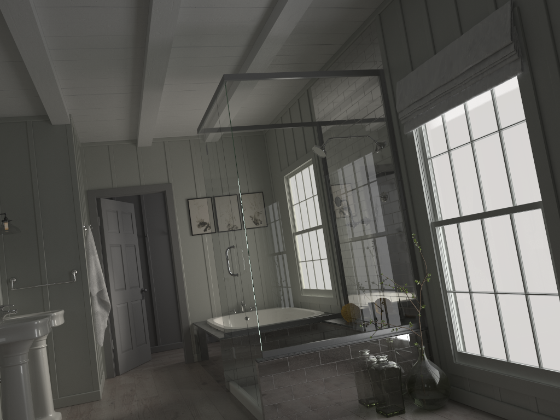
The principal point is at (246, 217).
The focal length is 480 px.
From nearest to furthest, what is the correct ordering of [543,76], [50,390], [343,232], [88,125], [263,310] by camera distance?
[543,76]
[263,310]
[343,232]
[50,390]
[88,125]

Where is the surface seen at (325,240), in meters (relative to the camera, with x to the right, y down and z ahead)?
(0.54, 0.16, 3.32)

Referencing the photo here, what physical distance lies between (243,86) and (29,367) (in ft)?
9.14

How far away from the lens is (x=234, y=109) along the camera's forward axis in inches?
129

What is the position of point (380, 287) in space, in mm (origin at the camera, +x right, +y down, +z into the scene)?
(940, 487, 3373)

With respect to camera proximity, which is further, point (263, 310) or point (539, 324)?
point (263, 310)

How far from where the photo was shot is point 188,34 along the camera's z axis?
3534 millimetres

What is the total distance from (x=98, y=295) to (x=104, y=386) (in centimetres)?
105

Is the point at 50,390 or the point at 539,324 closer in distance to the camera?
the point at 539,324

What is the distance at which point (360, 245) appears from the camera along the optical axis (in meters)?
3.38

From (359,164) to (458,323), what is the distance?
124 cm

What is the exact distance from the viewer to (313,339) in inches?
126

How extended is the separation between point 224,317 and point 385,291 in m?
1.46

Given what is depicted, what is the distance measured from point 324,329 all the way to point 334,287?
292mm

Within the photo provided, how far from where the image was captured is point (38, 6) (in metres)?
2.93

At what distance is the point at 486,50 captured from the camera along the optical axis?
8.23 feet

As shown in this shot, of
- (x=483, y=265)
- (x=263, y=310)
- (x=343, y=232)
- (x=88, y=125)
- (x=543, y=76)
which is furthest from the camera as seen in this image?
(x=88, y=125)

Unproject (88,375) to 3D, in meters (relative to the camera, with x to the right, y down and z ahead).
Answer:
(-1.49, 1.49, 4.55)

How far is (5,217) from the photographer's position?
430 cm

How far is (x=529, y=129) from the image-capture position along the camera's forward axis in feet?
7.80

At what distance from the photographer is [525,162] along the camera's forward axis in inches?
98.0

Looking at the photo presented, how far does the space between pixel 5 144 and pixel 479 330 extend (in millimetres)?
4325
